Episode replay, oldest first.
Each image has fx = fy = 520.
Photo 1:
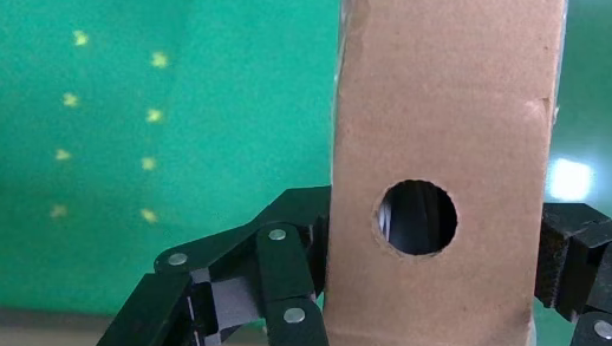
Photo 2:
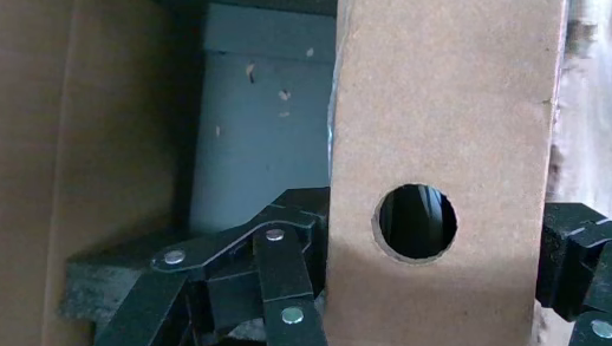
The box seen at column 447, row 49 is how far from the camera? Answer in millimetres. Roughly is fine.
112
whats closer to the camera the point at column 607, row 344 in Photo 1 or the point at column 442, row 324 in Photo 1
point at column 607, row 344 in Photo 1
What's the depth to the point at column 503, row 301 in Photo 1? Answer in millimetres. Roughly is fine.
114
